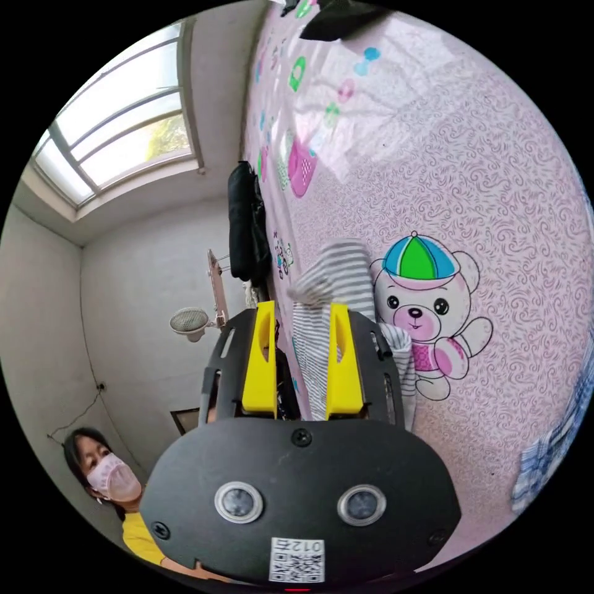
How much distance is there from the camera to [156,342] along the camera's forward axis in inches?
69.08

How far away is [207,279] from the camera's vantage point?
2064 millimetres

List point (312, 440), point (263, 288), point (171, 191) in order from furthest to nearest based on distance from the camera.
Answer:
point (171, 191) > point (263, 288) > point (312, 440)

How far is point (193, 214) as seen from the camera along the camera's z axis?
203.0 cm

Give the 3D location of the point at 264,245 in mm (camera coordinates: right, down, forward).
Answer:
(-159, -278, 825)

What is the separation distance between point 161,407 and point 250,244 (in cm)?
250.8

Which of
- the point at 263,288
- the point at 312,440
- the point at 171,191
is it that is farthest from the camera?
the point at 171,191

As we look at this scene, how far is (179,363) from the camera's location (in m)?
1.85

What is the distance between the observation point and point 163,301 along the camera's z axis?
6.017 feet

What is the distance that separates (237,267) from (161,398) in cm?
228.6

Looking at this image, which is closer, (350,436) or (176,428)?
(350,436)

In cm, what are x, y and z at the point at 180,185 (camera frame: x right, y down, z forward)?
(-152.8, -152.6, 168.3)

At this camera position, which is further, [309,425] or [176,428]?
[176,428]

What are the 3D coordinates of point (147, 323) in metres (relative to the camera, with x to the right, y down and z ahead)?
(-1.910, 0.286, 1.725)

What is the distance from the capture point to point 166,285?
6.105 ft

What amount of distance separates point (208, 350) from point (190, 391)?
648 mm

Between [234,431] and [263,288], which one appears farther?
[263,288]

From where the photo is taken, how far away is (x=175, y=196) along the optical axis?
1795 millimetres

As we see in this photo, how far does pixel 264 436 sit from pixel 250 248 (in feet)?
2.91

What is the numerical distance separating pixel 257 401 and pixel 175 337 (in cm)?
239.0

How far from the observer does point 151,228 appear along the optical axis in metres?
1.78

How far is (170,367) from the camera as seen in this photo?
179.7 cm

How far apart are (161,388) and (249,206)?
7.979 feet
